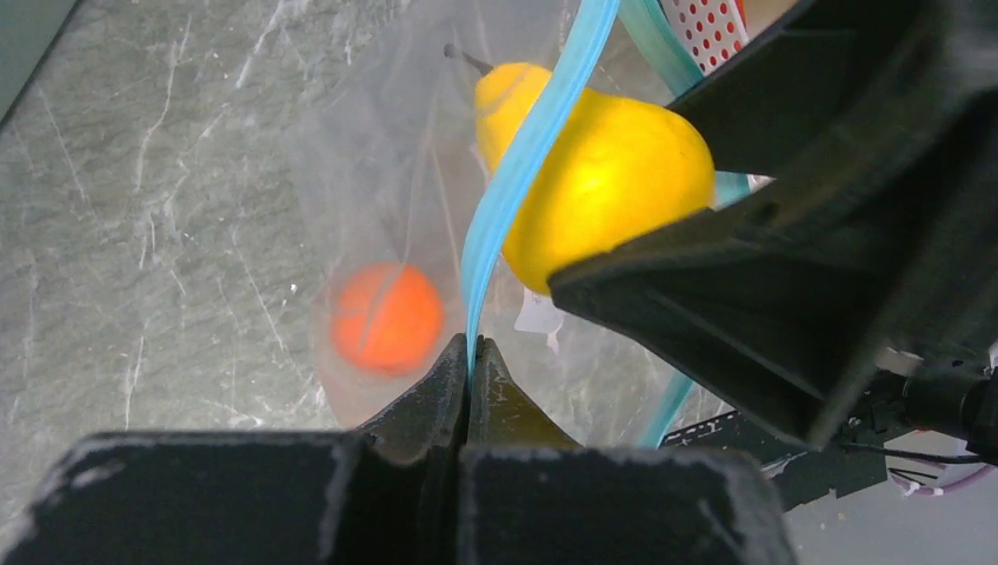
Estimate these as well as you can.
What width must the gripper clear to close on the orange at 386,326? approximately 3.3 inches
I'm trying to tell which is farther from the camera, the yellow fruit or the orange at 386,326. the orange
Measure the straight-line distance from the yellow fruit at 625,179 to the orange at 386,326. approximately 11.5 inches
